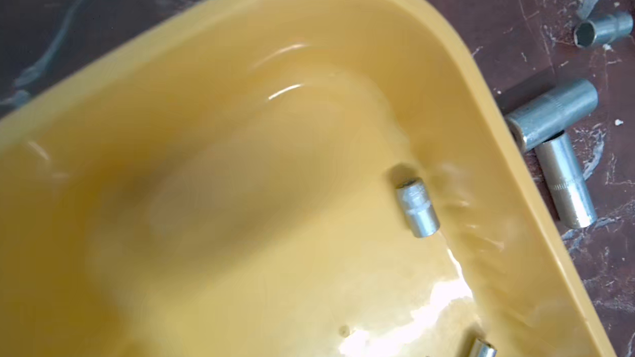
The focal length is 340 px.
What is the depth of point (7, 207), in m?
0.094
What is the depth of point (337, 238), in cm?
16.3
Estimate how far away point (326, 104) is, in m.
0.157
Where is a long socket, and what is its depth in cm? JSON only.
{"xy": [569, 102], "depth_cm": 16.8}
